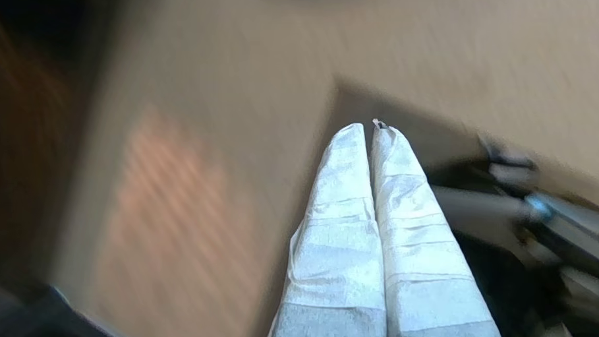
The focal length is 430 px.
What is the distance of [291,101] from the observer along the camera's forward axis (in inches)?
13.22

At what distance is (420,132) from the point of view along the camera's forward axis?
1.082 ft

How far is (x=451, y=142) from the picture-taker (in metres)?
0.324

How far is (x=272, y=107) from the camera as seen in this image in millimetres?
337
